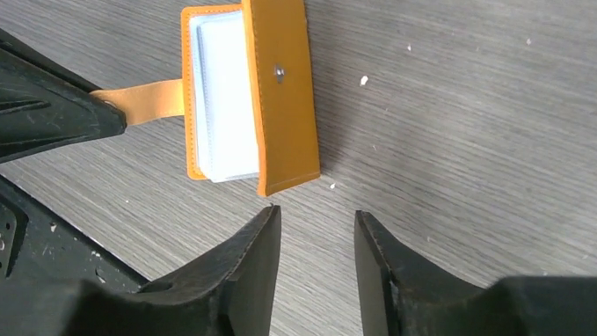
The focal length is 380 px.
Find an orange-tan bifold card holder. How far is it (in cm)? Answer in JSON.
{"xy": [258, 25], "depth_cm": 15.4}
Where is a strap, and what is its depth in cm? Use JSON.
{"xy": [149, 101], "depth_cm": 21.1}
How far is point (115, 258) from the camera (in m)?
0.301
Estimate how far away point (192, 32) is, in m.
0.201
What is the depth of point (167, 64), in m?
0.265
